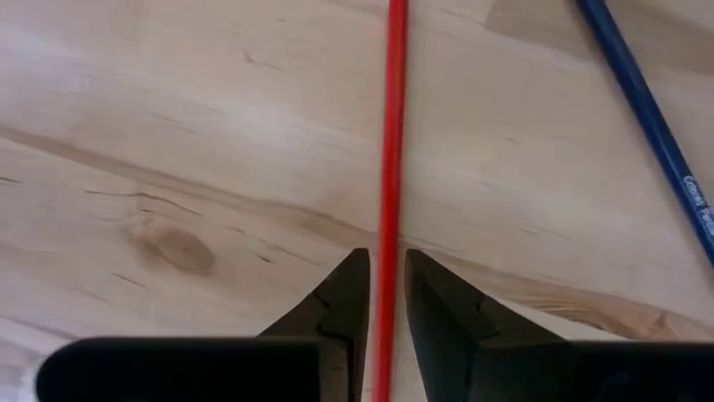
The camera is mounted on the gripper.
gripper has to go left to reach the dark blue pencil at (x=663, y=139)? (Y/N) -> N.
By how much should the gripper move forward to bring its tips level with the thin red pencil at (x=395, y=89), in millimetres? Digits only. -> 43
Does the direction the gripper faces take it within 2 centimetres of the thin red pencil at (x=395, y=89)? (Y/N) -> N.
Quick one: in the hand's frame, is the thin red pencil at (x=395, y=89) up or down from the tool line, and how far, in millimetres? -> 49 up
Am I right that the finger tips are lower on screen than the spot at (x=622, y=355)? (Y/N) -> N.
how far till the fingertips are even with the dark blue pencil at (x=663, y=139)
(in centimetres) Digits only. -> 3.1
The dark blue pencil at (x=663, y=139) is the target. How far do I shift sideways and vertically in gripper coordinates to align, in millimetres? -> 97 to the right / 34 up
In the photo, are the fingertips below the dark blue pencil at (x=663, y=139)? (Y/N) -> Y.
